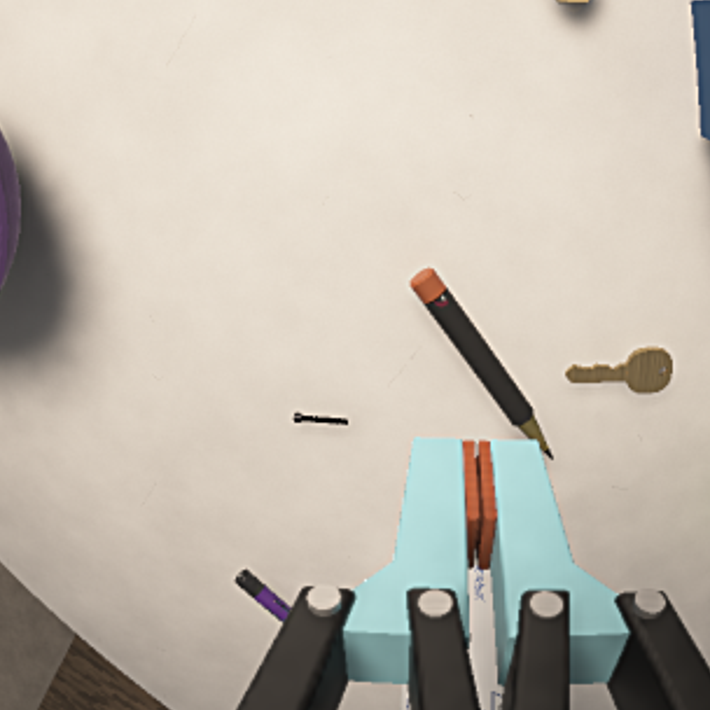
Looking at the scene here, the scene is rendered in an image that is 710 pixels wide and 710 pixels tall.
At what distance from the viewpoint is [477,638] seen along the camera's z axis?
269 millimetres

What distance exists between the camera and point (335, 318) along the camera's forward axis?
26.2cm

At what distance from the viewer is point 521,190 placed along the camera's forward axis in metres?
0.23

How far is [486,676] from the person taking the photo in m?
0.25

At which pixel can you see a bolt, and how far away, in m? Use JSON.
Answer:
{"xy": [318, 419], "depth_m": 0.283}

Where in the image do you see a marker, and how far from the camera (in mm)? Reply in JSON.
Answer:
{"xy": [477, 353], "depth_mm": 248}

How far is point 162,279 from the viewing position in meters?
0.27

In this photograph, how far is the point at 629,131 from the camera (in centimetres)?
20.9

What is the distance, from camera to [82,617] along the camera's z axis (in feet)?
1.30

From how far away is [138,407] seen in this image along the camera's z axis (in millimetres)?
299

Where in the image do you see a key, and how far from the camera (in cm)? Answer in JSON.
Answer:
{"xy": [631, 372], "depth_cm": 25.1}
